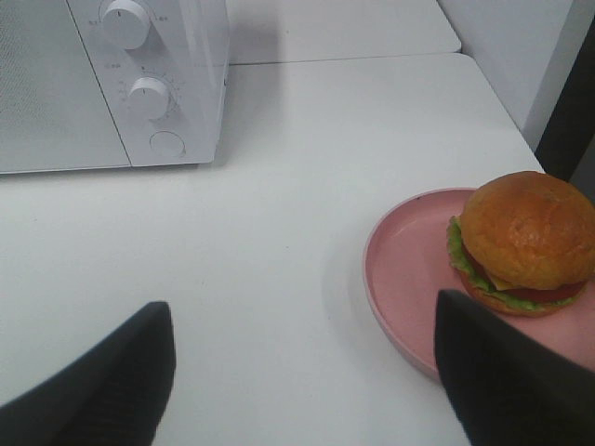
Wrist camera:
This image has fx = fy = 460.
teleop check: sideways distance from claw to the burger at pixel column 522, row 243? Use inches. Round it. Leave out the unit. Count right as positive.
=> +6
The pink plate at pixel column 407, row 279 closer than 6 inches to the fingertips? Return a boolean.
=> false
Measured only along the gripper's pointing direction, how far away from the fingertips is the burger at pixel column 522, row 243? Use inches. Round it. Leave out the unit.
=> 7
